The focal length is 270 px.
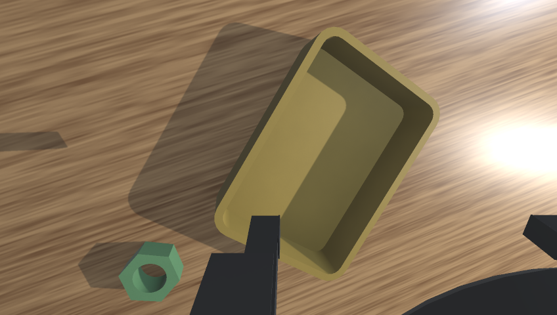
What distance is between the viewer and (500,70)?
256mm

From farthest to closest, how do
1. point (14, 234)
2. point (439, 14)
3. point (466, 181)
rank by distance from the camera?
point (466, 181) > point (439, 14) > point (14, 234)

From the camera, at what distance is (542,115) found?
27.5cm

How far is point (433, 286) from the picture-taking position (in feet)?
0.940

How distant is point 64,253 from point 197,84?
169mm

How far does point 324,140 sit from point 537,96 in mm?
232

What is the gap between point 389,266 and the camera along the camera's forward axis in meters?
0.271

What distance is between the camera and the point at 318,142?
0.230m

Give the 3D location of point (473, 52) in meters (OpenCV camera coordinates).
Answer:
(0.182, -0.098, 0.247)

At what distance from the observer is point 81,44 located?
18.7cm

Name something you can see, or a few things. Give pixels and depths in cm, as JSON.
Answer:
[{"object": "nut", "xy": [148, 283], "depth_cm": 21.5}, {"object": "tray", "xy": [328, 153], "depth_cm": 23.4}]

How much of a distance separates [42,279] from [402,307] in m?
0.333

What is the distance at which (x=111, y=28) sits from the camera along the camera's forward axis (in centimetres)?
18.9

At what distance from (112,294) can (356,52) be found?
0.899 feet

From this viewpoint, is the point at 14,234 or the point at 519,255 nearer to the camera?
the point at 14,234

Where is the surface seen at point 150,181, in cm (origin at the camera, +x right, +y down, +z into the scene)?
(-10.3, 1.9, 21.2)

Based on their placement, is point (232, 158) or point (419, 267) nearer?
point (232, 158)

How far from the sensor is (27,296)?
0.685 feet
